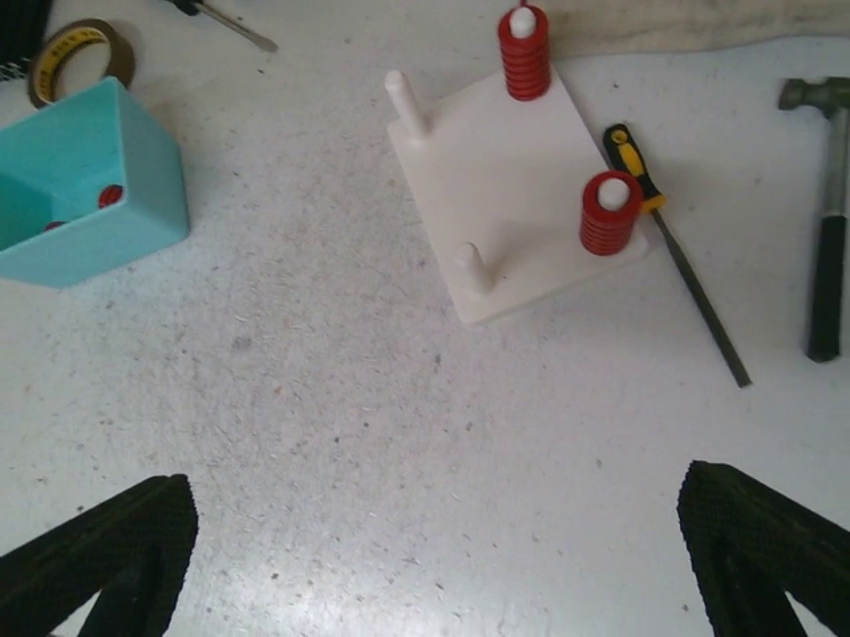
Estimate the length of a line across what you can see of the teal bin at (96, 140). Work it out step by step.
Real size ≈ 12.2 cm
Opposite edges: (45, 108), (112, 267)
Size in pixels = √((112 − 45)² + (267 − 108)²) = 173 px
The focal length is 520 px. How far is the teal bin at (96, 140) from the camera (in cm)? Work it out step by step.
Distance = focal length × real size ÷ size in pixels = 520 × 12.2 ÷ 173 = 36.7 cm
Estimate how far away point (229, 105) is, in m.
0.424
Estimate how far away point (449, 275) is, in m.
0.330
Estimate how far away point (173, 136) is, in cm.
43.1
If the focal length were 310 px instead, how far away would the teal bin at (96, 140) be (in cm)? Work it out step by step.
Distance = focal length × real size ÷ size in pixels = 310 × 12.2 ÷ 173 = 21.9 cm
